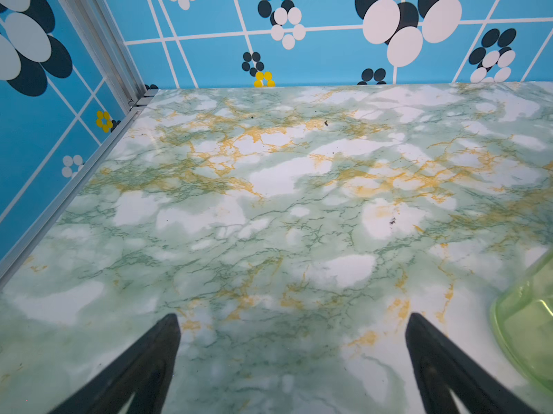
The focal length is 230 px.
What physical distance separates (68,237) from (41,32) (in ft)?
0.840

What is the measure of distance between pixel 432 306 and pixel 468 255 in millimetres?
58

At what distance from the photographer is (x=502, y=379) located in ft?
0.458

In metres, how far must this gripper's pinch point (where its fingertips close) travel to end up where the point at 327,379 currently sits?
0.079

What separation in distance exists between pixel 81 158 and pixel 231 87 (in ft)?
0.829

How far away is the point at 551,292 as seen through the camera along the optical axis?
0.121m

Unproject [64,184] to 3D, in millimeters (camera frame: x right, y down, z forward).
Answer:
(-283, -30, 324)

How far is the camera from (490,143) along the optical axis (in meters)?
0.264

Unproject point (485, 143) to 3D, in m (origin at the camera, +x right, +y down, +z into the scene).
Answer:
(0.253, -0.072, 0.265)

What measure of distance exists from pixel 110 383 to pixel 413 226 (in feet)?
0.724

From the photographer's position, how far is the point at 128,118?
383 mm

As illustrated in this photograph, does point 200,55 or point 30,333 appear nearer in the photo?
point 30,333

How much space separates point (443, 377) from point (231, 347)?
12.7 centimetres

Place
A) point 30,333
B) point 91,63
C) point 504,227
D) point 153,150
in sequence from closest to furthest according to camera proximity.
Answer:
point 30,333 < point 504,227 < point 153,150 < point 91,63

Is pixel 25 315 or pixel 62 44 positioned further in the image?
pixel 62 44

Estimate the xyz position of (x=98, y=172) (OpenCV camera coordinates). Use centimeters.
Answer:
(-20.0, -3.7, 27.1)

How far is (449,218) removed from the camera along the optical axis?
0.208m

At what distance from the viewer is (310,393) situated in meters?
0.144

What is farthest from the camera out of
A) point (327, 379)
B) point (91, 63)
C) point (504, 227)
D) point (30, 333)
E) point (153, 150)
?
point (91, 63)

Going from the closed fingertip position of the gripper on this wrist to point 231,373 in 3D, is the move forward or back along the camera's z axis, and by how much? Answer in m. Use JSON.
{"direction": "forward", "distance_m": 0.056}

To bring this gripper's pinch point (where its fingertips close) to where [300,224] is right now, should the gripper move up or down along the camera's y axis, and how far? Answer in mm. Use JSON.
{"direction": "up", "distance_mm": 31}

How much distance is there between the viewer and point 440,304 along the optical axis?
0.167m

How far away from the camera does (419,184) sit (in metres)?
0.234

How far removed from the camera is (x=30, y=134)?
0.935 ft

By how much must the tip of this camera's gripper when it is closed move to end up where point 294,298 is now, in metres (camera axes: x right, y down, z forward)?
(0.010, 0.018, 0.079)

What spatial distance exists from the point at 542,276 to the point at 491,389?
0.383ft
